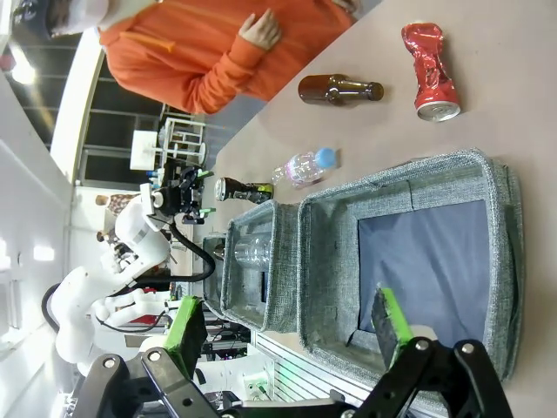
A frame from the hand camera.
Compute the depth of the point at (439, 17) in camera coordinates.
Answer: I'd estimate 12.5 in.
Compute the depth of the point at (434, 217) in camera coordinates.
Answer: I'd estimate 12.9 in.
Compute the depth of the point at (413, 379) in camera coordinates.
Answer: I'd estimate 3.2 in.
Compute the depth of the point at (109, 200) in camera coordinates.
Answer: I'd estimate 182.3 in.
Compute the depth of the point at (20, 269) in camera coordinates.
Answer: I'd estimate 101.1 in.
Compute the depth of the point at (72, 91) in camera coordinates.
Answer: I'd estimate 179.1 in.
